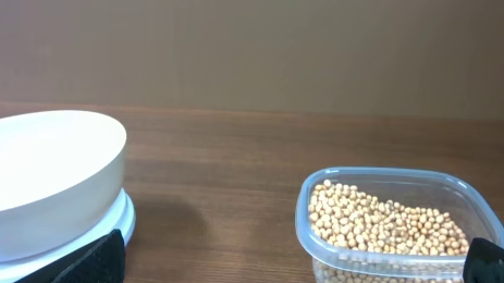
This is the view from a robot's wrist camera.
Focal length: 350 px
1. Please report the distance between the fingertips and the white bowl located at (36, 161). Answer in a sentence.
The white bowl located at (36, 161) sits 378 millimetres from the gripper's fingertips.
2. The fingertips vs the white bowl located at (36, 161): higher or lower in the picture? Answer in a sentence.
The fingertips are lower in the picture.
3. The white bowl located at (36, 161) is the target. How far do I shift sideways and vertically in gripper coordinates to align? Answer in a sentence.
The alignment correction needed for the white bowl located at (36, 161) in the gripper's own frame is 270 millimetres to the left and 114 millimetres down.
